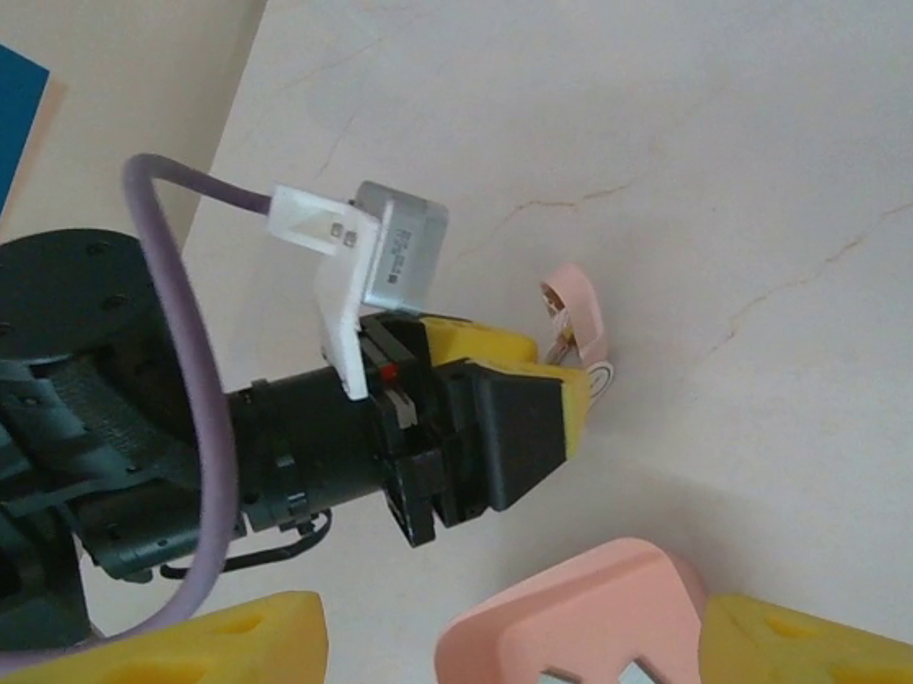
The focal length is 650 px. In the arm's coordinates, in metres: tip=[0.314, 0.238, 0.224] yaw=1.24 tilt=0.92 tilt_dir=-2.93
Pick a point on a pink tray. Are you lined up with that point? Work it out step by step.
Pink tray: pixel (617, 604)
Going straight down, the gripper lands at: (796, 596)
Gap right in the picture ≈ -0.078 m
Gap up in the picture ≈ -0.004 m
Picture right, in the arm's axes = (cos(yaw), sin(yaw)) = (cos(1.24), sin(1.24)) = (0.325, 0.946)
Picture up, in the arm's axes = (-sin(yaw), cos(yaw)) = (-0.946, 0.325)
Move = gap right × picture right + gap up × picture up = -0.078 × (0.325, 0.946) + (-0.004) × (-0.946, 0.325) = (-0.022, -0.075) m
New position = tip + move = (0.314, 0.238) + (-0.022, -0.075) = (0.292, 0.163) m
Distance to move = √((-0.022)² + (-0.075)²) = 0.078 m
Lined up (within 0.02 m)? 0.078 ≥ 0.02, so no
